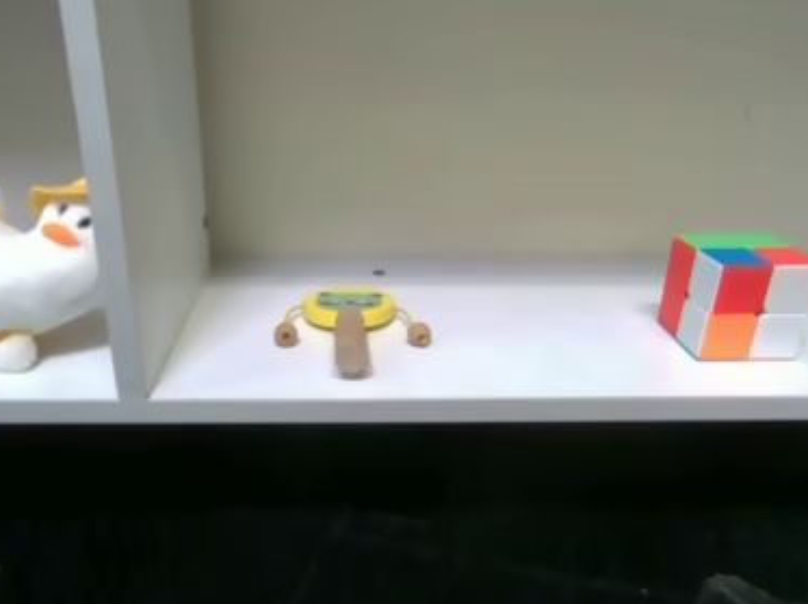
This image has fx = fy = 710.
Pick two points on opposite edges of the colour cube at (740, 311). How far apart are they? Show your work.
Real size ~ 6.4 cm
Endpoints: (740, 234), (740, 358)
Size in pixels = 358 - 234 = 124 px
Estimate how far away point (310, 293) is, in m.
0.426
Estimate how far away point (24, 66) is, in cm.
41.4
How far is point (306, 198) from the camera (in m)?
0.467
